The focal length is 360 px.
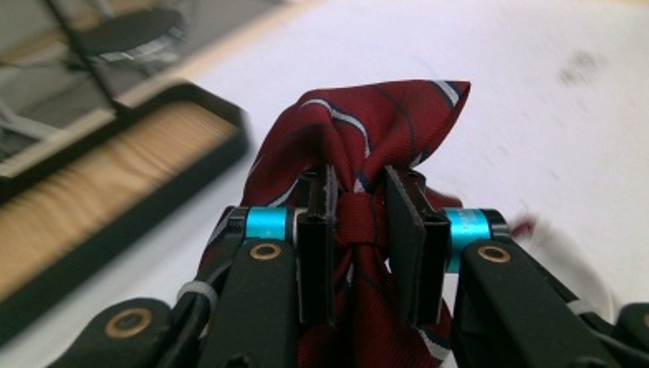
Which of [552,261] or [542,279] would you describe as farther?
[552,261]

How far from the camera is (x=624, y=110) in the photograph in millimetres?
246

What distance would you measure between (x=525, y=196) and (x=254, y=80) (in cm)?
23.0

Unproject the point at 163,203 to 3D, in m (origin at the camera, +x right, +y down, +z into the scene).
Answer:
(-0.098, 0.011, 0.217)

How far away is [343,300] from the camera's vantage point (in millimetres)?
92

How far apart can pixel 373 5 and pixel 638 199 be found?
1.011 feet

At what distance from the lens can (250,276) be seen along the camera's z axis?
63mm

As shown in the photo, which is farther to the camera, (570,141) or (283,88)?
(283,88)

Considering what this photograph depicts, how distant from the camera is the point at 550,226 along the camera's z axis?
0.627ft

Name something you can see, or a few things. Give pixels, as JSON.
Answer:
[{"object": "dark red striped bow tie", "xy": [371, 130]}]

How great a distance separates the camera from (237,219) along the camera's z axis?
85 mm

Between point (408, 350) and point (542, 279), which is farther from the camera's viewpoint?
point (408, 350)

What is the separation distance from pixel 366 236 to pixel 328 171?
0.077 ft

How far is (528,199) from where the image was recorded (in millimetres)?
204

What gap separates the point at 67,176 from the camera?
242mm

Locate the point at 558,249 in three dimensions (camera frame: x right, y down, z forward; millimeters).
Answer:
(119, 33, 181)

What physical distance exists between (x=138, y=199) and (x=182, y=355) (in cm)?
17.6

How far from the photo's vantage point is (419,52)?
32.1 centimetres
